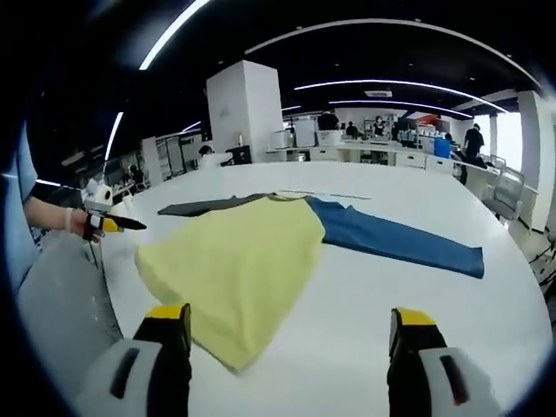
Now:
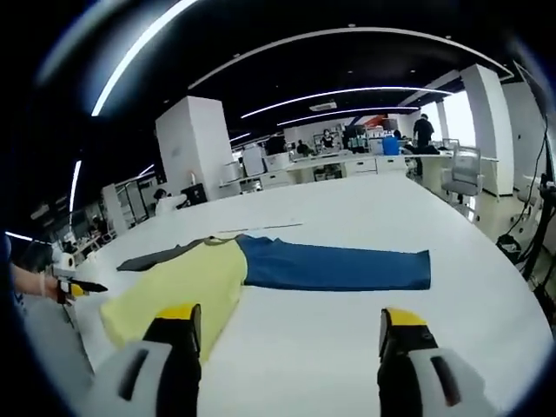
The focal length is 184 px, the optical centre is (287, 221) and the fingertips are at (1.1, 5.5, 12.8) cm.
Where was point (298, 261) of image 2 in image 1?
[373, 230]
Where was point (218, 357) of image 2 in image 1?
[293, 315]
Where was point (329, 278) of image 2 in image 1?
[405, 250]
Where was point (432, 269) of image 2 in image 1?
[484, 263]
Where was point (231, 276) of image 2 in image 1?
[304, 233]
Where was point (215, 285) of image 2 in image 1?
[286, 239]
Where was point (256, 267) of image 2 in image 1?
[333, 228]
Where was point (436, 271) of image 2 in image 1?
[487, 266]
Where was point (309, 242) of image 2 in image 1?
[381, 216]
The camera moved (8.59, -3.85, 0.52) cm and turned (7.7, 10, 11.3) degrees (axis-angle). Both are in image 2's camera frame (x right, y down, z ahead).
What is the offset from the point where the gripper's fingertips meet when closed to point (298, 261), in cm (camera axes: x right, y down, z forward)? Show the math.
Match in image 1: (373, 230)
Lens distortion: too large to triangulate
Depth ≈ 32.7 cm
Right of the camera = (x - centre x) · depth / focal length = (298 - 287) · 32.7 / 184 = 2.0 cm
Down from the camera = (y - centre y) · depth / focal length = (261 - 221) · 32.7 / 184 = 7.1 cm
From the fingertips = (right, down, depth) - fingertips = (2.0, 7.1, 32.7) - (1.1, 5.5, 12.8) = (0.9, 1.6, 19.9) cm
Between the fingers? no
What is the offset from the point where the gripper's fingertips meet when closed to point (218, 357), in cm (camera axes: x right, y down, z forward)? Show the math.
Match in image 1: (293, 315)
Lens distortion: too large to triangulate
Depth ≈ 16.1 cm
Right of the camera ≈ -8.2 cm
Down from the camera ≈ 16.0 cm
From the fingertips = (right, down, depth) - fingertips = (-8.2, 16.0, 16.1) - (1.1, 5.5, 12.8) = (-9.3, 10.5, 3.3) cm
Between the fingers? no
